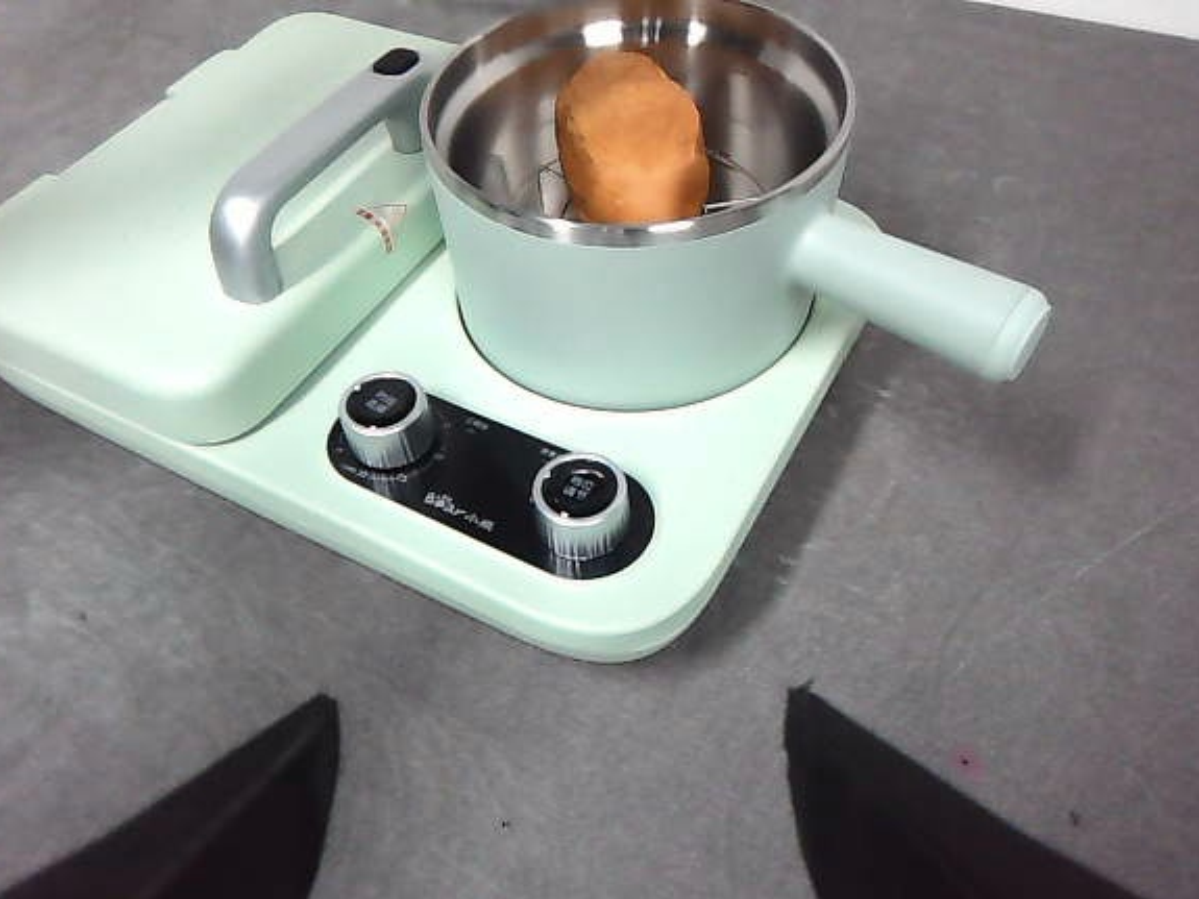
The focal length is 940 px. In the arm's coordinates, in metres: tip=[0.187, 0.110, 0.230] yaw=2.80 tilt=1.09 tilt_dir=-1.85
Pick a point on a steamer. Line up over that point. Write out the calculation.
Steamer: pixel (634, 313)
Where the gripper would land: below the image
Gap right in the image ≈ 0.015 m
Gap up in the image ≈ 0.206 m
Image right, in the arm's axes = (cos(yaw), sin(yaw)) = (cos(2.80), sin(2.80)) = (-0.942, 0.335)
Image up, in the arm's axes = (-sin(yaw), cos(yaw)) = (-0.335, -0.942)
Move = gap right × image right + gap up × image up = 0.015 × (-0.942, 0.335) + 0.206 × (-0.335, -0.942) = (-0.083, -0.189) m
Goal = tip + move = (0.187, 0.110) + (-0.083, -0.189) = (0.104, -0.079) m
Distance to move = √((-0.083)² + (-0.189)²) = 0.206 m
Lined up to begin with (within 0.02 m)? 0.206 ≥ 0.02, so no
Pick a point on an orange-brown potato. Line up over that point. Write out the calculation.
Orange-brown potato: pixel (634, 136)
Where the gripper would land: below the image
Gap right in the image ≈ 0.019 m
Gap up in the image ≈ 0.262 m
Image right, in the arm's axes = (cos(yaw), sin(yaw)) = (cos(2.80), sin(2.80)) = (-0.942, 0.335)
Image up, in the arm's axes = (-sin(yaw), cos(yaw)) = (-0.335, -0.942)
Move = gap right × image right + gap up × image up = 0.019 × (-0.942, 0.335) + 0.262 × (-0.335, -0.942) = (-0.106, -0.240) m
Goal = tip + move = (0.187, 0.110) + (-0.106, -0.240) = (0.081, -0.130) m
Distance to move = √((-0.106)² + (-0.240)²) = 0.262 m
Lined up to begin with (within 0.02 m)? 0.262 ≥ 0.02, so no
